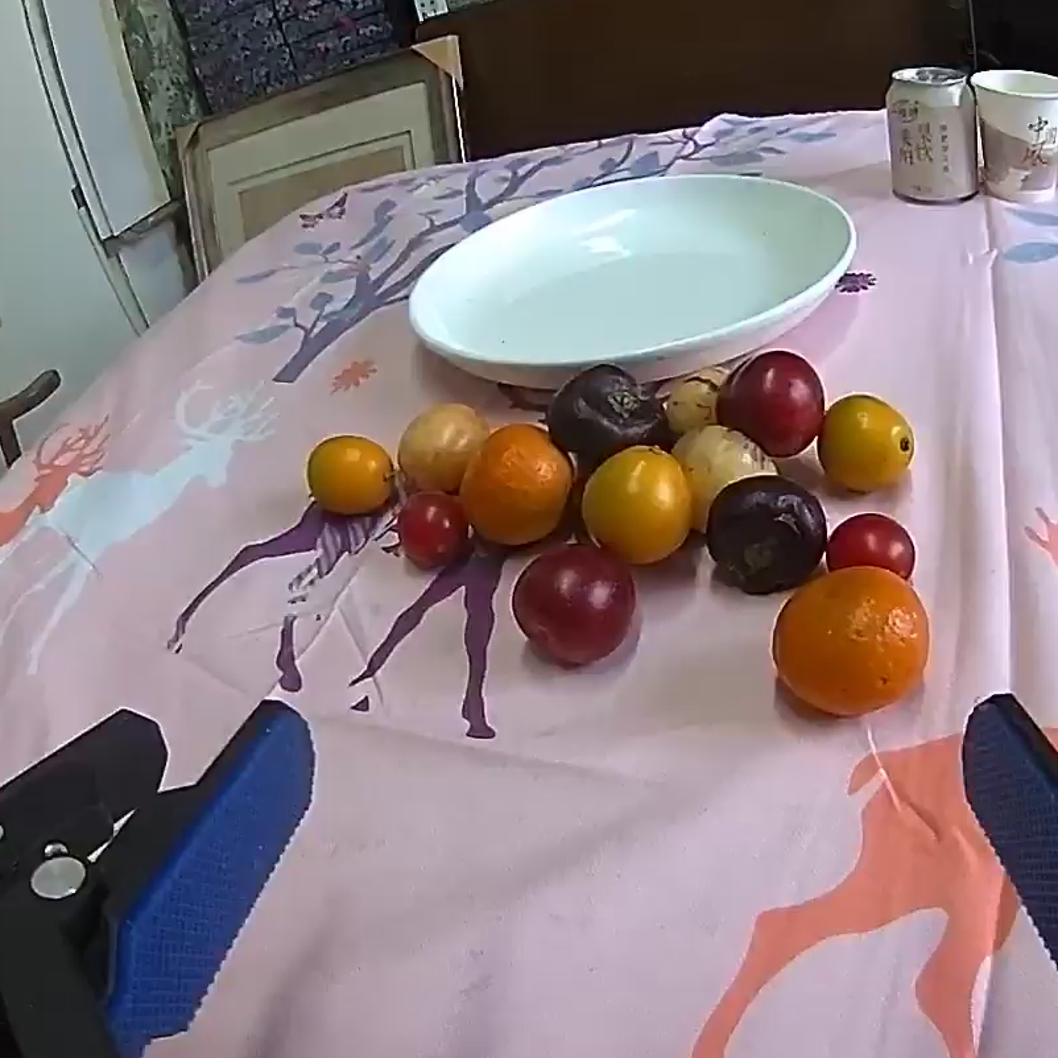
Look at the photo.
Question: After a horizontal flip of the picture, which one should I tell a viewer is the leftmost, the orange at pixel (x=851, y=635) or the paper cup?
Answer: the paper cup

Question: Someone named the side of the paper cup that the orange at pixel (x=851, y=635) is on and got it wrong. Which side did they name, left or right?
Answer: right

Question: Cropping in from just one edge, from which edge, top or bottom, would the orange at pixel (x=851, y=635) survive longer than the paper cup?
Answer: top

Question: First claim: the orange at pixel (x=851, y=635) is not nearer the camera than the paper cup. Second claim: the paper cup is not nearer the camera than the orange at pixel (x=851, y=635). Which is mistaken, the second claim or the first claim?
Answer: the first claim

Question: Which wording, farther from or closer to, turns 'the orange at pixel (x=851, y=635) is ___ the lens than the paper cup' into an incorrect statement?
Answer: farther from

